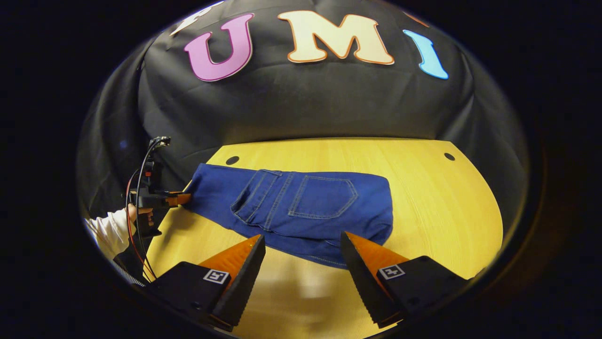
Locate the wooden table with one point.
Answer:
[437, 202]

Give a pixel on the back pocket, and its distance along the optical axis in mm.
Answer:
(324, 200), 302 mm

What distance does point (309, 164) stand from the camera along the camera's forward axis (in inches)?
19.01

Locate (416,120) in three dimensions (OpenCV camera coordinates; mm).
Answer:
(494, -256, 464)

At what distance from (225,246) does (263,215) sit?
0.425 ft

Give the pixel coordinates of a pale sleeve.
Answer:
(108, 230)

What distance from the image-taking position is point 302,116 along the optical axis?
1.778 ft

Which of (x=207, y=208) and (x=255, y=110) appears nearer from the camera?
(x=207, y=208)

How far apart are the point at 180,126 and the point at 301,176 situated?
0.739 metres

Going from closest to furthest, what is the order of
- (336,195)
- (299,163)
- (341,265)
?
(341,265), (336,195), (299,163)

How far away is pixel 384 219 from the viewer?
0.244 metres

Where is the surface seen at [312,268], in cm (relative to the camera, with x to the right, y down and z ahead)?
(2.0, 19.5, 22.2)

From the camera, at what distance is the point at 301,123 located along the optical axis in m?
0.565

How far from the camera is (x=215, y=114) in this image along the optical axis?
541 millimetres

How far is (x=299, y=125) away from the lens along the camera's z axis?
57.5 centimetres

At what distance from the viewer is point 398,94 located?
0.405 m

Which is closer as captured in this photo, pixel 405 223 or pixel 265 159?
pixel 405 223

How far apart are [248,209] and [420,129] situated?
2.448 feet

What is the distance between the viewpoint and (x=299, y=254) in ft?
0.803

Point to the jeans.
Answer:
(301, 207)

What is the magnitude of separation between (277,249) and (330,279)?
0.405 ft
